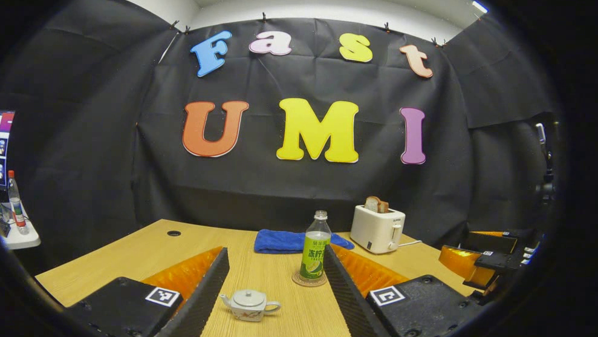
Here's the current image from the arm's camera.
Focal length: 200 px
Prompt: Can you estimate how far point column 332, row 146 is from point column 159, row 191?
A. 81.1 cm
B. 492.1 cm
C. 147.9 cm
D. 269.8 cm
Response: A

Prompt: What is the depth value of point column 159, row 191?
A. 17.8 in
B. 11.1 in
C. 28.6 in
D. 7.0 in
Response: C

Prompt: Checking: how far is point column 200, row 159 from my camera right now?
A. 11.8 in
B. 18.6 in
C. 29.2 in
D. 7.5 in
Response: C

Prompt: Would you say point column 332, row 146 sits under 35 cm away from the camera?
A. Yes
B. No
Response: B

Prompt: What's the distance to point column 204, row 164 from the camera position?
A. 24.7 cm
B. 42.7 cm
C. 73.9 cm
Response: C

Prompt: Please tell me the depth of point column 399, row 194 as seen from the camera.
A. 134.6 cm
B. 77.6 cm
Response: B

